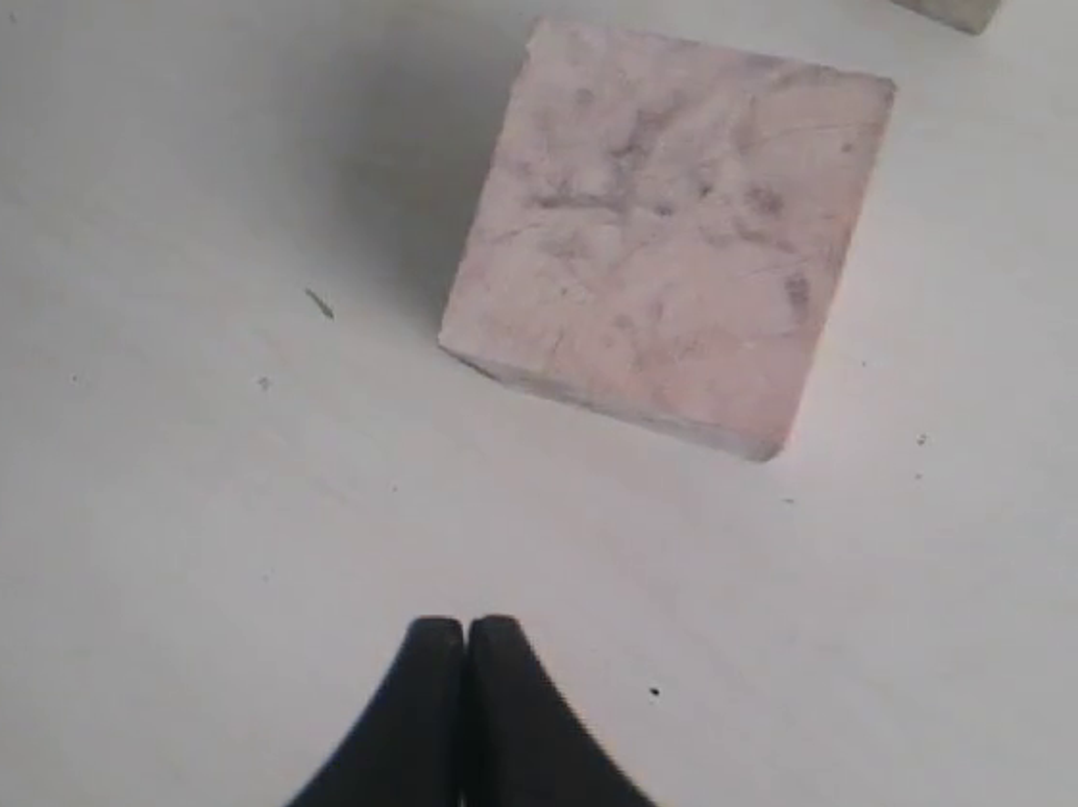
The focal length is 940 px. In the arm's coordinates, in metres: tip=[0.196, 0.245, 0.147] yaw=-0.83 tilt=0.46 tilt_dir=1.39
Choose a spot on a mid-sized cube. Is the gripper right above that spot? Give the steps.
Mid-sized cube: pixel (648, 279)
Spot straight below the gripper: (609, 537)
Offset right in the image ≈ 0.016 m
Offset up in the image ≈ 0.063 m
Image right, in the arm's axes = (cos(yaw), sin(yaw)) = (cos(-0.83), sin(-0.83)) = (0.675, -0.738)
Image up, in the arm's axes = (-sin(yaw), cos(yaw)) = (0.738, 0.675)
Move = offset right * image right + offset up * image up = 0.016 * (0.675, -0.738) + 0.063 * (0.738, 0.675) = (0.057, 0.031) m
New position = tip + move = (0.196, 0.245) + (0.057, 0.031) = (0.253, 0.276) m
Distance to move = sqrt(0.057^2 + 0.031^2) = 0.065 m
Lined up (within 0.02 m)? 0.065 >= 0.02, so no
